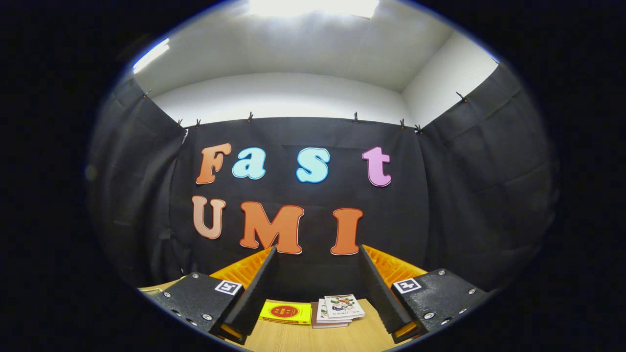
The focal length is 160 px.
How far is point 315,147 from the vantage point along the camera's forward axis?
0.869 m

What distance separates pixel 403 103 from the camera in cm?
136.9

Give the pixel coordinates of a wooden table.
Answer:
(303, 337)

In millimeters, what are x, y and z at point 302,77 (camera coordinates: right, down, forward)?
(-164, -1300, 1384)

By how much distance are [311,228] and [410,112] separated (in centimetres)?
160.2

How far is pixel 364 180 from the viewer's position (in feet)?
2.667

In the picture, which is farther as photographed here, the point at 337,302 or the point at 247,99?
the point at 247,99

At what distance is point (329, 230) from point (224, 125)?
1109mm

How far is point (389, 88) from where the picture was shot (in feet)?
4.868

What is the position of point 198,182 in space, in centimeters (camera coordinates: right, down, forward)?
(-82.8, 0.1, 89.3)

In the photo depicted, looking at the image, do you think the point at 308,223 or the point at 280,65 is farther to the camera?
the point at 280,65

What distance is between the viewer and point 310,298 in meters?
0.668

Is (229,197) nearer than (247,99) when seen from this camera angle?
Yes

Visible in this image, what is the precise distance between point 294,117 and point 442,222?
3.611 feet

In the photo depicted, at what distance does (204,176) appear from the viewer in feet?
2.953

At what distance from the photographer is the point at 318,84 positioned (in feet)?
4.473

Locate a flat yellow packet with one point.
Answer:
(286,312)

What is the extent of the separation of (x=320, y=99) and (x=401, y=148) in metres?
0.933

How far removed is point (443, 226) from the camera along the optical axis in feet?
1.915
